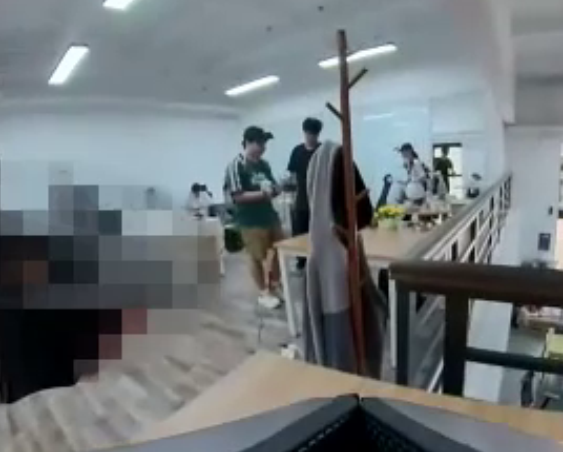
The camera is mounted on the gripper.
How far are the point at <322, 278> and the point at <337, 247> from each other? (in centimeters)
A string stretched from the point at <322, 278> to the point at <337, 247> would measure 12.4 cm.
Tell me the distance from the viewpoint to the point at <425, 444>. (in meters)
The point at <425, 444> appears at a camera distance of 0.066 m.
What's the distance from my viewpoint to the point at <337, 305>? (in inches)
The z-distance from the camera to the point at <337, 305> is 41.2 in.
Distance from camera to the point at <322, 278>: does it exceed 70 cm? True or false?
True
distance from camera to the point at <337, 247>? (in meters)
Relative to the camera, the point at <337, 247> sits at a depth of 1.021 m.
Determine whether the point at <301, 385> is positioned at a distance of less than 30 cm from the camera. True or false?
False
